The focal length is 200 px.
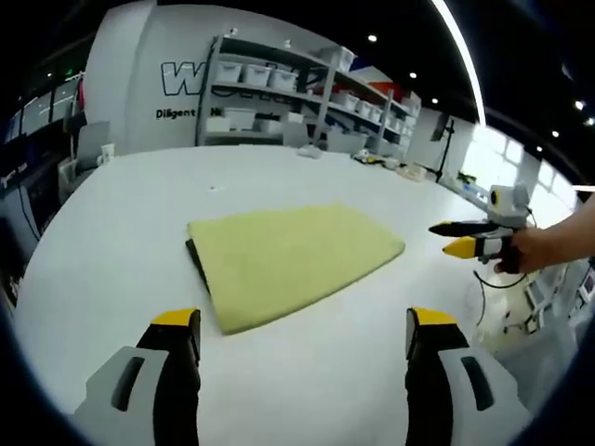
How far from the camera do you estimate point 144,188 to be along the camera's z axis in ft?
1.28

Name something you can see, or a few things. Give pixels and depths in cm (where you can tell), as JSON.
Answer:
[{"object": "folded pale yellow garment", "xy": [288, 255], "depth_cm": 29.3}, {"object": "wide white round table", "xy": [112, 242]}]

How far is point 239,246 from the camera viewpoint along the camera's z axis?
0.29 meters

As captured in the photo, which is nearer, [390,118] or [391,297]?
[391,297]

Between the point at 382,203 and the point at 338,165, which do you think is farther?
the point at 338,165

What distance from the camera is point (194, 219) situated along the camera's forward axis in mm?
324

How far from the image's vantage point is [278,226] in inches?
14.10

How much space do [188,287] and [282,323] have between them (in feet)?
0.40

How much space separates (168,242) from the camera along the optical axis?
0.26 m

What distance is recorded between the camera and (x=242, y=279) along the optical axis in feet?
0.76

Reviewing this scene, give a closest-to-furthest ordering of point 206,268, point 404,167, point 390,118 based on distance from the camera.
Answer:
1. point 206,268
2. point 404,167
3. point 390,118

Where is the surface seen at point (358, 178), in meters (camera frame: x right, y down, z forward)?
(0.249, -0.191, 0.822)

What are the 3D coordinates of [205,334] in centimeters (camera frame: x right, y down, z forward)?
(-9.6, 11.3, 15.9)

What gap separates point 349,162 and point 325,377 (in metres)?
1.16

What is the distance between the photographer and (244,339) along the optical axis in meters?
0.17

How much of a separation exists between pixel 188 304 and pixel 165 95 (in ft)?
8.63

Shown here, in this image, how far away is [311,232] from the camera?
0.36 meters

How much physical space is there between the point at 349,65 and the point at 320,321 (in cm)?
327.8
